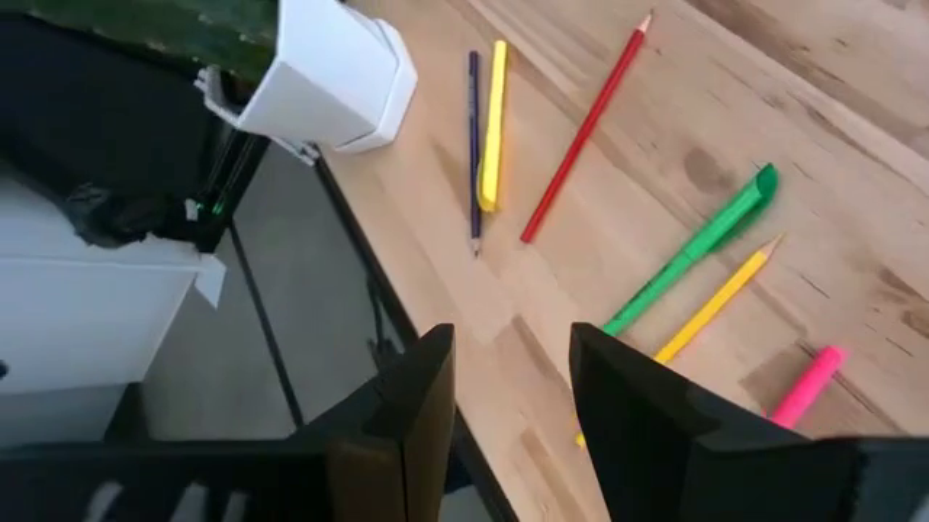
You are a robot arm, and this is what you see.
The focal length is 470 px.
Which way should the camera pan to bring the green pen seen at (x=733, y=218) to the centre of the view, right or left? right
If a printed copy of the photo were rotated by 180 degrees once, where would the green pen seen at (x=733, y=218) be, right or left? left
